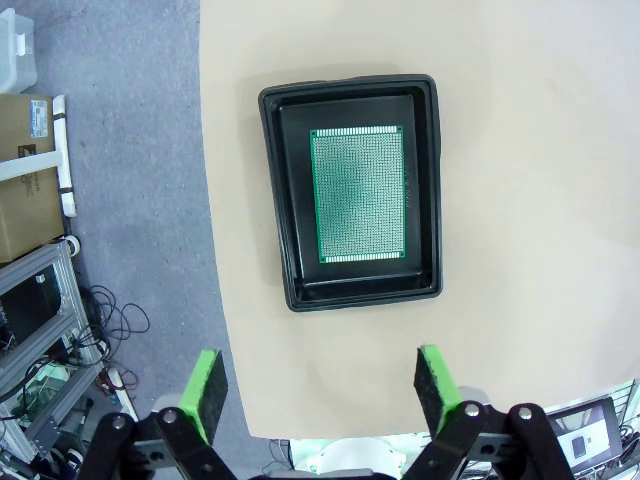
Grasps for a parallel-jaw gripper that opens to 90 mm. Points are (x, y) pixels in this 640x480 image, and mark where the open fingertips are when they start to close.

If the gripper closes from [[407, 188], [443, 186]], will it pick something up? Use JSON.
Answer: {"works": true}

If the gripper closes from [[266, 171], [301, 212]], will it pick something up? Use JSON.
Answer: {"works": false, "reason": "slips"}

